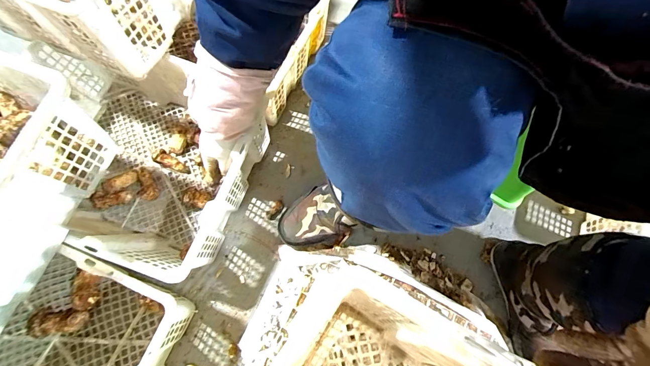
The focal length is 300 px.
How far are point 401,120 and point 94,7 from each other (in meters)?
0.457

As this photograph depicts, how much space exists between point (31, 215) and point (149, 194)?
244mm

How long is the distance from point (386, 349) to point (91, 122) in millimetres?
519

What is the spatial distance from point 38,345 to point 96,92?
1.794ft

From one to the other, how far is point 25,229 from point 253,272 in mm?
357

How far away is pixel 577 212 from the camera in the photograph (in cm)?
66.5

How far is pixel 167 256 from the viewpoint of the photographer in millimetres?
557

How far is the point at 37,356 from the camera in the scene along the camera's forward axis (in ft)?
1.857

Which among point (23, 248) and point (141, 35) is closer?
point (23, 248)

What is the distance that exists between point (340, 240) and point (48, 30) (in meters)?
0.618

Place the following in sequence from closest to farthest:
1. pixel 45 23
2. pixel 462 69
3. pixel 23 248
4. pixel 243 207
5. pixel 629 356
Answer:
pixel 462 69 → pixel 629 356 → pixel 23 248 → pixel 45 23 → pixel 243 207

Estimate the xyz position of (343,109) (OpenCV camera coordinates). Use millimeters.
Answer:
(11, -43, 175)

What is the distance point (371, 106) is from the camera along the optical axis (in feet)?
0.540

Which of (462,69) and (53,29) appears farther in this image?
(53,29)

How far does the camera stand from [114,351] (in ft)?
1.849

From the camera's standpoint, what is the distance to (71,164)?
0.434m

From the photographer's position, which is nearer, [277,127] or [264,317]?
[264,317]

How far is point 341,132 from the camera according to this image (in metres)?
0.182

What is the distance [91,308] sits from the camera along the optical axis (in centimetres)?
57.6

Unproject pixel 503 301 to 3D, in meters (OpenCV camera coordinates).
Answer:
(0.367, 0.243, 0.619)

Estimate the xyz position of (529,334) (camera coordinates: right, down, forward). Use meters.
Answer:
(0.363, 0.269, 0.537)

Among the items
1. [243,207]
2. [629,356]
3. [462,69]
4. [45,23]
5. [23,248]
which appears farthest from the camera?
[243,207]

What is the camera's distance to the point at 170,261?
0.535m
